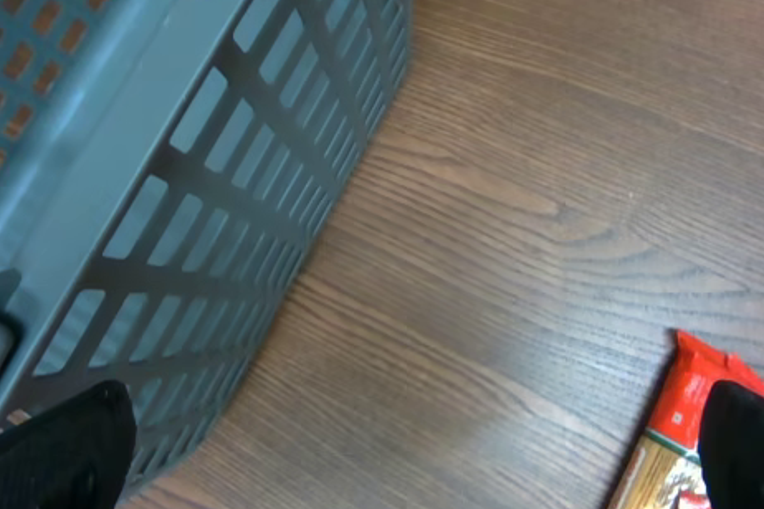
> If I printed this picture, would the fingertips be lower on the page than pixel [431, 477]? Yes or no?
No
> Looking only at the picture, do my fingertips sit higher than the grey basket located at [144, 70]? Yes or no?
No
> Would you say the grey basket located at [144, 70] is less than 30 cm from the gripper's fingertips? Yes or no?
Yes
